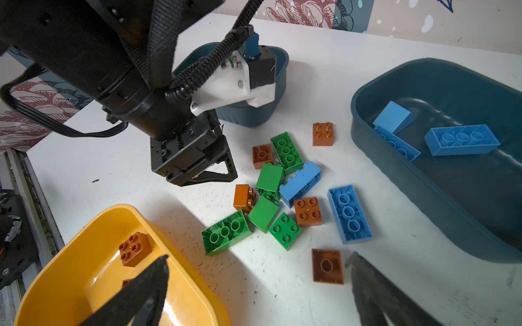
The yellow tray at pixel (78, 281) right of the gripper?
no
If I want the fingers aimed exactly at the brown lego at pixel (327, 265), how do I shift them without going forward?
right: 7.8 centimetres; down: 10.7 centimetres
As the gripper's camera sees it, which way, up or down, to aim at the yellow tray?
down
Would you say the green brick at pixel (231, 230) is less than 30 centimetres from the gripper's fingertips?
yes
Would moving the gripper 4.2 centimetres in its pointing direction leave it still before the brown lego at pixel (327, 265)?
yes
Along the approach vector, what's the offset from the TCP to the yellow tray?
10.0 centimetres
